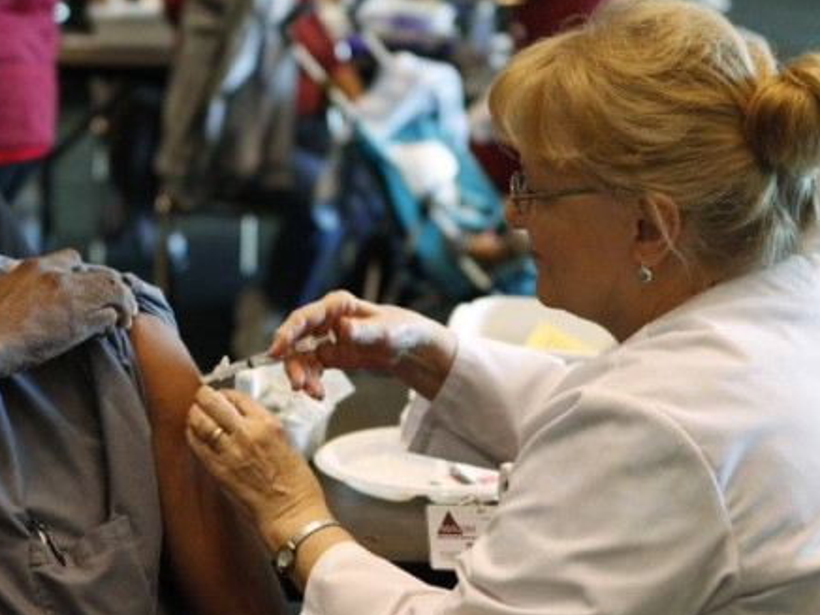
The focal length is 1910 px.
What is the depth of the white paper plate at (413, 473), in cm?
236.7
